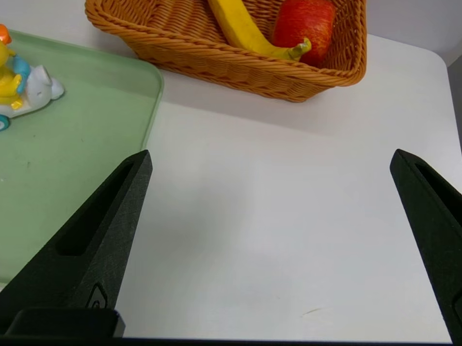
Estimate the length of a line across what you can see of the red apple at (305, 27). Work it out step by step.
True size ≈ 6.4 cm
Edges: (277, 19), (331, 36)
Size in pixels = √((331 − 277)² + (36 − 19)²) = 57 px
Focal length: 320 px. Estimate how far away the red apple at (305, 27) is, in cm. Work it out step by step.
Distance from the camera = focal length × true size / size in pixels = 320 × 6.4 / 57 = 35.9 cm
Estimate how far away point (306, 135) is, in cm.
38.7
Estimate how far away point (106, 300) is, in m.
0.079
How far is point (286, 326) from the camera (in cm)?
29.4
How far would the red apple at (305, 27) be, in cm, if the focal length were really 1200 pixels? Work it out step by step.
Distance from the camera = focal length × true size / size in pixels = 1200 × 6.4 / 57 = 134.7 cm
